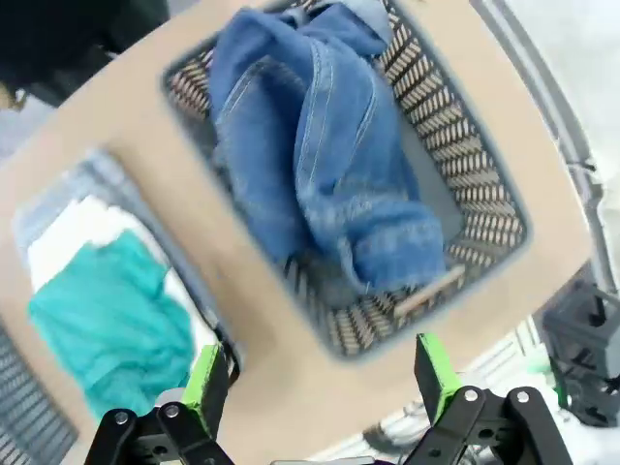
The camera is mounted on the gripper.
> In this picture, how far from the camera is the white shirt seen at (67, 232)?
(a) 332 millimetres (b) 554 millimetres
a
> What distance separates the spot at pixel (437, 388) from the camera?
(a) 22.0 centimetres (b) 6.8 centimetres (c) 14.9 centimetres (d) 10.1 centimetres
d
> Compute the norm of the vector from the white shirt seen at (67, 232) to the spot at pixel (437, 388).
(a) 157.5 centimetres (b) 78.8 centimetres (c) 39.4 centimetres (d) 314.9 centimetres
c
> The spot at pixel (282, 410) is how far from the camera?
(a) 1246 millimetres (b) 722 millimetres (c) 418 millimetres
c
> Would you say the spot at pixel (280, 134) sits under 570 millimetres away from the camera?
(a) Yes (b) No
a
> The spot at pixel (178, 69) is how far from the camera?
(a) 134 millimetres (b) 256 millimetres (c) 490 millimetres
b
